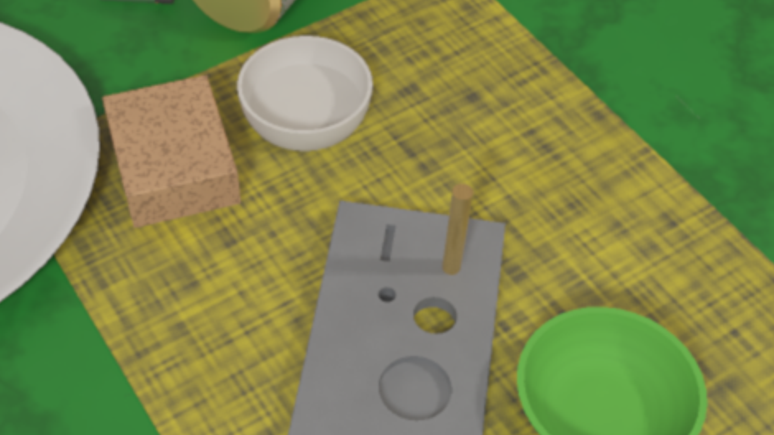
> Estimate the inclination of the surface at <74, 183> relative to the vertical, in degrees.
68°
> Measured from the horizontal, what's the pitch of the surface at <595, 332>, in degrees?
57°
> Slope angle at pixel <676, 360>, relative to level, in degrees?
64°
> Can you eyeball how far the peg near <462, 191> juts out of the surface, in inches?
2.3 inches
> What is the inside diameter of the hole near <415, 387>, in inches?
1.3 inches
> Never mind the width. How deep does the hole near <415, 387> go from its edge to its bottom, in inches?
0.2 inches
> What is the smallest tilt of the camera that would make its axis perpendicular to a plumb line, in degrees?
52°
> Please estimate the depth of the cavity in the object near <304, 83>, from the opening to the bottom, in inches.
0.6 inches
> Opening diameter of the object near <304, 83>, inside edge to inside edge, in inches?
2.7 inches
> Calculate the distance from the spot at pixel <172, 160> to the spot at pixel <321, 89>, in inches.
4.1 inches
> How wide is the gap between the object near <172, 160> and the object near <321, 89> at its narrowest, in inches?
0.6 inches
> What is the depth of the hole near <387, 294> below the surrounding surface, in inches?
0.3 inches
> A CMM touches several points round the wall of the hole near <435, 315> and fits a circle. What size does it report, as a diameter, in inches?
0.8 inches
